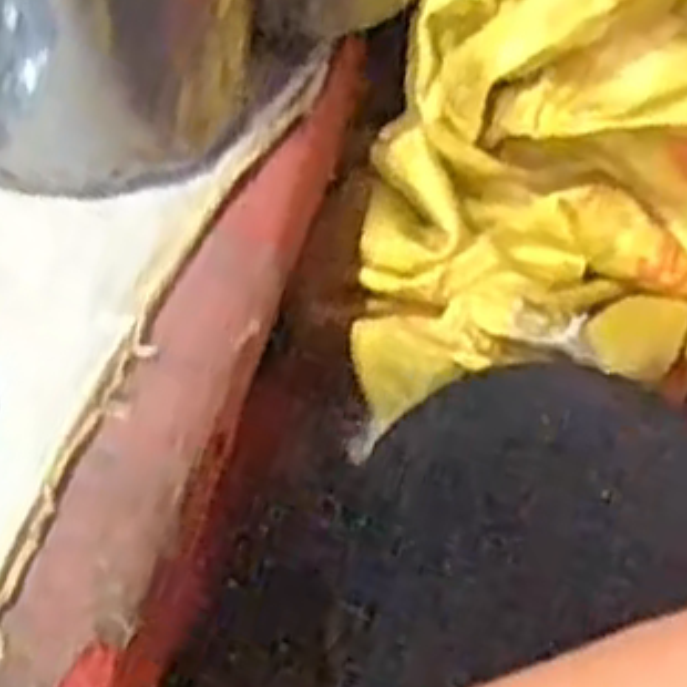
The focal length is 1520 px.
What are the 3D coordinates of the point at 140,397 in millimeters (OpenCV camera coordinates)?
(-63, 17, 470)

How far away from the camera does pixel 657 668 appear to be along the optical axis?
31.9 cm

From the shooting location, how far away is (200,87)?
559 millimetres

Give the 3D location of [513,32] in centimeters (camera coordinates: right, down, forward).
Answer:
(6.9, -12.8, 64.1)

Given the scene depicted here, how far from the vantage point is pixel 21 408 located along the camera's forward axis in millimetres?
460

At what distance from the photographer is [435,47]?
669 millimetres

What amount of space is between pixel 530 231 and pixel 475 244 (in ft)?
0.14

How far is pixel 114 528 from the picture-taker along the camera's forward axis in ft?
1.41

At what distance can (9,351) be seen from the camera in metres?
0.48

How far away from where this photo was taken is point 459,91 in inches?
26.24

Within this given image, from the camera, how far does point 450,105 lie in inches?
26.44

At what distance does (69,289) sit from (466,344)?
0.15 metres

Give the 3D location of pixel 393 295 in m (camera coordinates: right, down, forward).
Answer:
(0.020, -0.020, 0.635)

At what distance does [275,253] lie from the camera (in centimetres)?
52.8

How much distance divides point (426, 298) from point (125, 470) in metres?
0.22

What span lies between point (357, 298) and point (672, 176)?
0.15 meters
